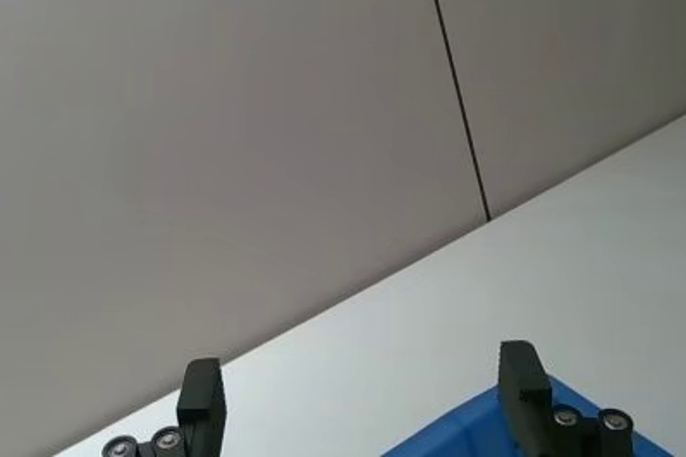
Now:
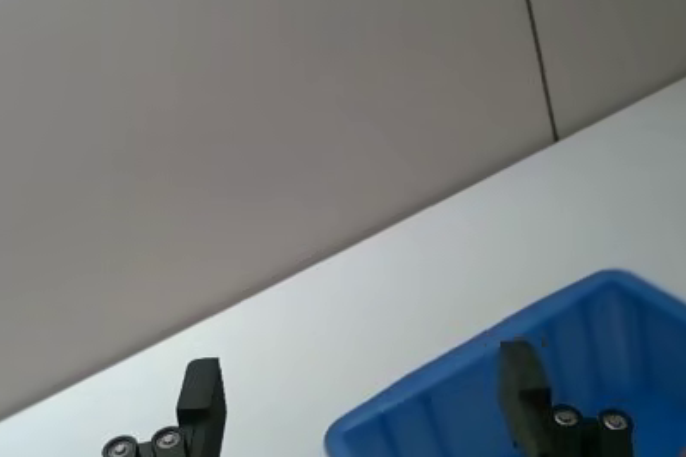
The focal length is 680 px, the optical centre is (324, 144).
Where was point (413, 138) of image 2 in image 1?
[343, 222]
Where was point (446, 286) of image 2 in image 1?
[374, 379]
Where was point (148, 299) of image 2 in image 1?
[64, 399]
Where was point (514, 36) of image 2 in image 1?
[442, 119]
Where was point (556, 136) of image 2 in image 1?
[488, 216]
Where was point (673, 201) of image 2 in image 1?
[598, 286]
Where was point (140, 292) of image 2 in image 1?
[54, 393]
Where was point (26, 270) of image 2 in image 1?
out of view
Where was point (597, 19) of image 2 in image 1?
[522, 101]
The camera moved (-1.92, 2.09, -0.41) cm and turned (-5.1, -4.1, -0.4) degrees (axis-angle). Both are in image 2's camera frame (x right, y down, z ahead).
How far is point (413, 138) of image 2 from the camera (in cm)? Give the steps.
Match in image 1: (343, 222)
Lens distortion: small
With the camera's turn undone = (343, 222) rotated by (5.1, 4.1, 0.4) degrees = (391, 162)
Shift in y = 162 − 138 = 24 px
Pixels from centre = 162 − 144 = 18 px
Depth = (focal length × move down − pixels from centre × move ahead) ÷ shift = (680 × 2.09 − 18 × (-0.41)) ÷ 24 = (1421.2 − (-7.38)) ÷ 24 = 1428.58 ÷ 24 = 59.5 cm
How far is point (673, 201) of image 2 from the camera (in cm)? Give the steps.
Match in image 1: (598, 286)
Lens distortion: small
With the camera's turn undone = (598, 286) rotated by (5.1, 4.1, 0.4) degrees = (651, 229)
Shift in y = 229 − 201 = 28 px
Pixels from centre = 229 − 144 = 85 px
Depth = (focal length × move down − pixels from centre × move ahead) ÷ shift = (680 × 2.09 − 85 × (-0.41)) ÷ 28 = (1421.2 − (-34.85)) ÷ 28 = 1456.05 ÷ 28 = 52.0 cm
